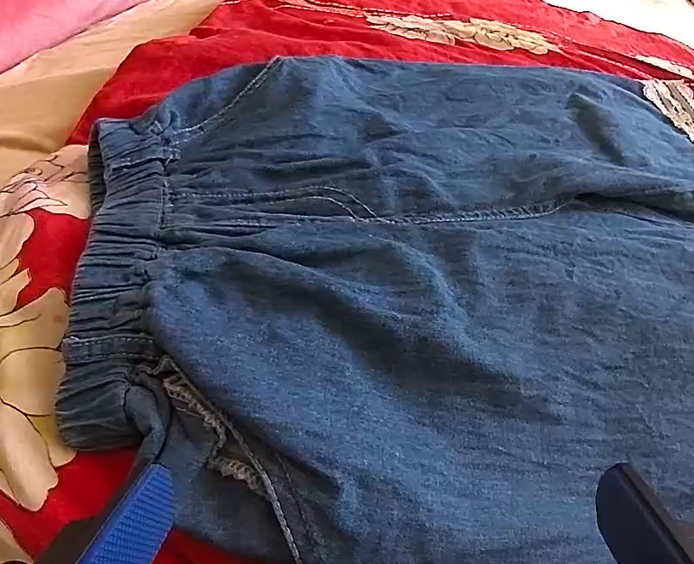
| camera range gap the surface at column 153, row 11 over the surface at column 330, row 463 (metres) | 0.457 |
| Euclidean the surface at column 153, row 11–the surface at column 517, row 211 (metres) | 0.592 |
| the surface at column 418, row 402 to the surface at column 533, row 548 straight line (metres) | 0.066 |
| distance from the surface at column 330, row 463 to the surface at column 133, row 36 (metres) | 0.558 |
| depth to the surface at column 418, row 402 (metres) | 0.184 |
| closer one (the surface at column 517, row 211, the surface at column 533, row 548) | surface at column 533, row 548 |
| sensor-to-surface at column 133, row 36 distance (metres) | 0.522 |
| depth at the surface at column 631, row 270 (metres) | 0.232 |
